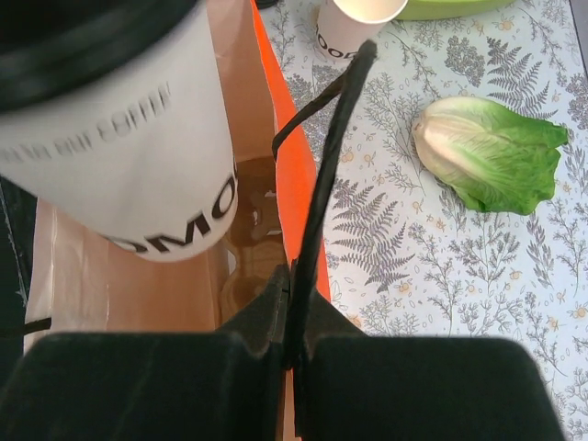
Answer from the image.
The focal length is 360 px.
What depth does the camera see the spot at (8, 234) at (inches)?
15.6 inches
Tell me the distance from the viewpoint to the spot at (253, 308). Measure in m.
0.096 meters
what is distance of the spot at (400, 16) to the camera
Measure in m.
0.448 meters
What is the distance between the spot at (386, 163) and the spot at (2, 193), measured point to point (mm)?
451 millimeters
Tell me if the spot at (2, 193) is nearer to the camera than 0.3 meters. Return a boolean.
false
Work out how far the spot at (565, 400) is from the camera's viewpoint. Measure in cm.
49.3 centimeters
